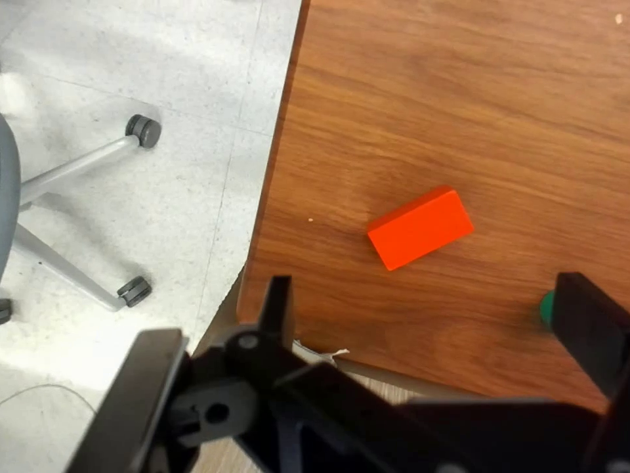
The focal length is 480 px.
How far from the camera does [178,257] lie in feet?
3.888

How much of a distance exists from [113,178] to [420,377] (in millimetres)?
994

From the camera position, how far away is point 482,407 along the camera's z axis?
0.092 meters

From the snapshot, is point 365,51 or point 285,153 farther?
point 285,153

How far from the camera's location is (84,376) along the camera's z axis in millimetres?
1249

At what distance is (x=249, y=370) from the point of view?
0.105 metres

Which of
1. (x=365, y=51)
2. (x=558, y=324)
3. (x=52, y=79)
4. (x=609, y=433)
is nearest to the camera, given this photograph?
(x=609, y=433)

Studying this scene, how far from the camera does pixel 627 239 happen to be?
314 millimetres

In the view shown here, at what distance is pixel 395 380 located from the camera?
350 mm

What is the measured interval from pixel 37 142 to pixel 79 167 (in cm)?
22.0

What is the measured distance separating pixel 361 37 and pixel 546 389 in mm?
280

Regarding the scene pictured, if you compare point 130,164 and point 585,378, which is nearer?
point 585,378

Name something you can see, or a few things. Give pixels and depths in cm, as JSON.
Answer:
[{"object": "red-orange rectangular block", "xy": [420, 232], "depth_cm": 30.1}]

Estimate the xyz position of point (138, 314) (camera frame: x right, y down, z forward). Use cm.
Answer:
(-43.3, 19.1, 121.2)

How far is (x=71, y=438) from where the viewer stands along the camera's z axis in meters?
1.297

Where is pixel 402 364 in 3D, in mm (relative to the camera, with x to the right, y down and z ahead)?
(65, 95, 353)

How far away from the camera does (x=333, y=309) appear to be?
349 millimetres

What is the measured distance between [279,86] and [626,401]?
104.6 centimetres
